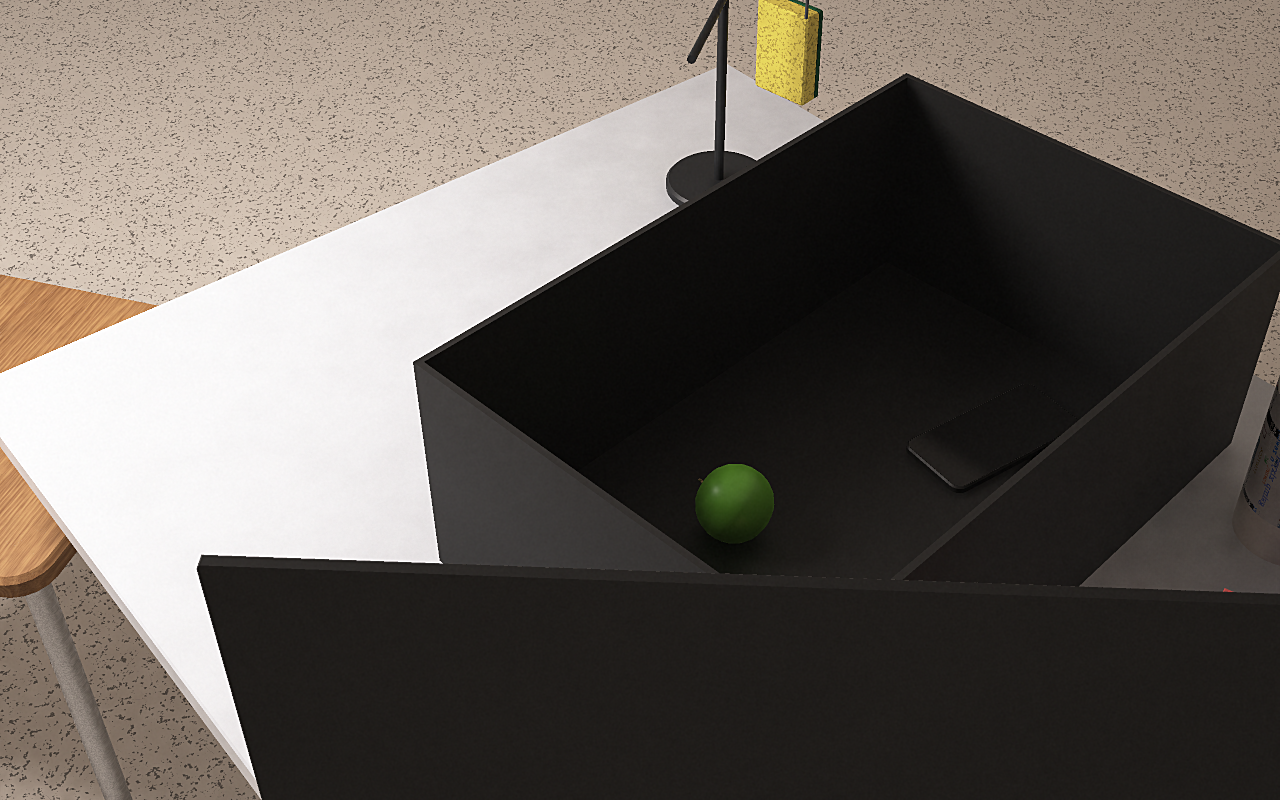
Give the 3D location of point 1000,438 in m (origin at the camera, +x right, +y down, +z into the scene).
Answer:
(0.326, 0.035, 1.447)

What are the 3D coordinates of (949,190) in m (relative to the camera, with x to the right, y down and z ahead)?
(0.300, -0.203, 1.549)

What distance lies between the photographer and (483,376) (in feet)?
4.169

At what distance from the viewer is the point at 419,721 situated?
0.730 m

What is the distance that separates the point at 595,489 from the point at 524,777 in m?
0.371

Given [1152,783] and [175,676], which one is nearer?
[1152,783]

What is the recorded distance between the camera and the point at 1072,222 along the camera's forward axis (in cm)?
145.8

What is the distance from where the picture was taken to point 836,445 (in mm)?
1454

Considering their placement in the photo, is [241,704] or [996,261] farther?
[996,261]

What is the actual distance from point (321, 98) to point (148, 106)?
33.4 centimetres

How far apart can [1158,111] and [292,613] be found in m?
2.713

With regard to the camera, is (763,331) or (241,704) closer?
(241,704)

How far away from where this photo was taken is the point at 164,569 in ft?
4.433

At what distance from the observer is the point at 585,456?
1430 mm

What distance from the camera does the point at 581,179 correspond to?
1788 mm

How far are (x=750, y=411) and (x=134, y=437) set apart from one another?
0.569 m

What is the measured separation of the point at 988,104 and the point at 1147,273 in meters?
1.737

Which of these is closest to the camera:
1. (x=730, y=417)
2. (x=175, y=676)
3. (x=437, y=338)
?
(x=175, y=676)

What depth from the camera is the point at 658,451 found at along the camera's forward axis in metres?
1.450

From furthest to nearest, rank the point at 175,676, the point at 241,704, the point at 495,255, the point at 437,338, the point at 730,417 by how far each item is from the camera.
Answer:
the point at 495,255 → the point at 437,338 → the point at 730,417 → the point at 175,676 → the point at 241,704

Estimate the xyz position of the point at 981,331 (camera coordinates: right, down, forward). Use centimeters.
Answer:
(33.6, -6.7, 157.5)

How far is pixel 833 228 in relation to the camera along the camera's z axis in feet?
5.094

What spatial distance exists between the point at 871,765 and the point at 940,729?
0.132 ft
